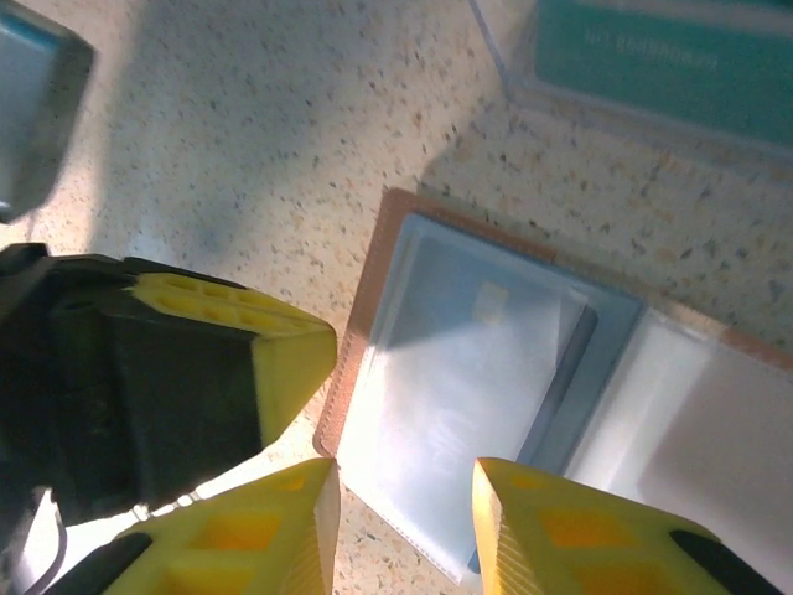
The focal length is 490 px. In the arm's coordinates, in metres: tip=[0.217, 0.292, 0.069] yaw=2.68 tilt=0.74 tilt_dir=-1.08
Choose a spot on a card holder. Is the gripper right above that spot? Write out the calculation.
Card holder: pixel (372, 268)
Where the gripper would land: (504, 424)
Offset right in the picture ≈ -0.053 m
Offset up in the picture ≈ 0.043 m
Picture right, in the arm's axes = (cos(yaw), sin(yaw)) = (cos(2.68), sin(2.68)) = (-0.895, 0.445)
Picture up, in the arm's axes = (-sin(yaw), cos(yaw)) = (-0.445, -0.895)
Move = offset right × picture right + offset up × picture up = -0.053 × (-0.895, 0.445) + 0.043 × (-0.445, -0.895) = (0.028, -0.062) m
Target = tip + move = (0.217, 0.292) + (0.028, -0.062) = (0.245, 0.230) m
Length of the move = √(0.028² + (-0.062)²) = 0.068 m
Lined up (within 0.02 m)? 0.068 ≥ 0.02, so no
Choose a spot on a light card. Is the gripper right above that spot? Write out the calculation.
Light card: pixel (483, 360)
Where the gripper would land: (504, 424)
Offset right in the picture ≈ -0.005 m
Offset up in the picture ≈ 0.017 m
Picture right, in the arm's axes = (cos(yaw), sin(yaw)) = (cos(2.68), sin(2.68)) = (-0.895, 0.445)
Picture up, in the arm's axes = (-sin(yaw), cos(yaw)) = (-0.445, -0.895)
Move = offset right × picture right + offset up × picture up = -0.005 × (-0.895, 0.445) + 0.017 × (-0.445, -0.895) = (-0.003, -0.017) m
Target = tip + move = (0.217, 0.292) + (-0.003, -0.017) = (0.214, 0.275) m
Length of the move = √((-0.003)² + (-0.017)²) = 0.017 m
Lined up (within 0.02 m)? 0.017 < 0.02, so yes
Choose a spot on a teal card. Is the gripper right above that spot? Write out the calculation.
Teal card: pixel (657, 56)
Where the gripper would land: (504, 424)
Offset right in the picture ≈ 0.036 m
Offset up in the picture ≈ 0.084 m
Picture right, in the arm's axes = (cos(yaw), sin(yaw)) = (cos(2.68), sin(2.68)) = (-0.895, 0.445)
Picture up, in the arm's axes = (-sin(yaw), cos(yaw)) = (-0.445, -0.895)
Move = offset right × picture right + offset up × picture up = 0.036 × (-0.895, 0.445) + 0.084 × (-0.445, -0.895) = (-0.070, -0.059) m
Target = tip + move = (0.217, 0.292) + (-0.070, -0.059) = (0.147, 0.233) m
Length of the move = √((-0.070)² + (-0.059)²) = 0.092 m
Lined up (within 0.02 m)? 0.092 ≥ 0.02, so no
